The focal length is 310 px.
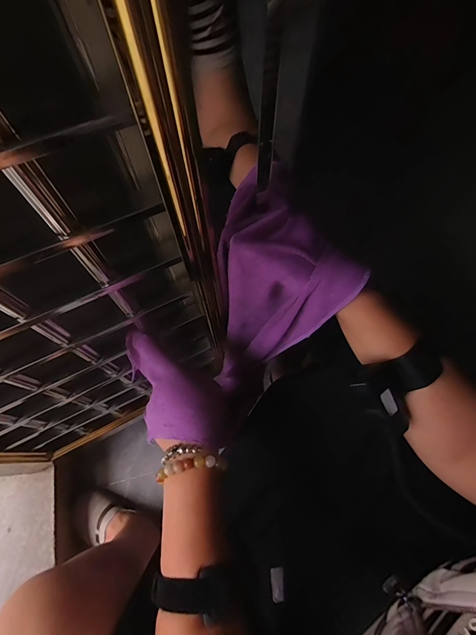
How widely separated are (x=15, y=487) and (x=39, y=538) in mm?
105

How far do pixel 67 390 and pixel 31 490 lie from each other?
36.3cm

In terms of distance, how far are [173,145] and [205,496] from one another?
0.274 m

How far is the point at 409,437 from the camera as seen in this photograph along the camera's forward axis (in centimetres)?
31.9

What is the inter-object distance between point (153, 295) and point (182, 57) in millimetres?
215

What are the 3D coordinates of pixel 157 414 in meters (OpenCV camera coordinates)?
(-0.084, 0.101, 0.325)

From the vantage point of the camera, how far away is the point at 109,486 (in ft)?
2.291

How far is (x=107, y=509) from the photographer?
63.7 centimetres

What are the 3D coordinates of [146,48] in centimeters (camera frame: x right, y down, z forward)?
(-3.9, -11.4, 13.3)

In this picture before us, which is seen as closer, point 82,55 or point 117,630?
point 82,55

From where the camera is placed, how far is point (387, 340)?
11.46 inches

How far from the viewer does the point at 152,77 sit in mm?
143

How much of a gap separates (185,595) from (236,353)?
10.55 inches

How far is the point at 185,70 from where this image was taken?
0.472 feet

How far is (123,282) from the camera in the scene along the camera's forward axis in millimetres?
266

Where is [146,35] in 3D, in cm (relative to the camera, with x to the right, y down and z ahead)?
(-3.8, -11.6, 12.9)

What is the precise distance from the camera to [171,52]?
13.7 cm

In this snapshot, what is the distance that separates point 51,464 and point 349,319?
64.7 cm

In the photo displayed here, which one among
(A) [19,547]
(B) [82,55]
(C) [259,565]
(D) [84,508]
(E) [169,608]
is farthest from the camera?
(D) [84,508]

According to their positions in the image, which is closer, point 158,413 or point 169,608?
point 169,608

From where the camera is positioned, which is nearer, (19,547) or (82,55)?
(82,55)

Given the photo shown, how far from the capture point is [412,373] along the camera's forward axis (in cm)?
28.9

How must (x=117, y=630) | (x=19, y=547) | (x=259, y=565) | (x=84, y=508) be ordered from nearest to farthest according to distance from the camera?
(x=259, y=565) → (x=117, y=630) → (x=19, y=547) → (x=84, y=508)
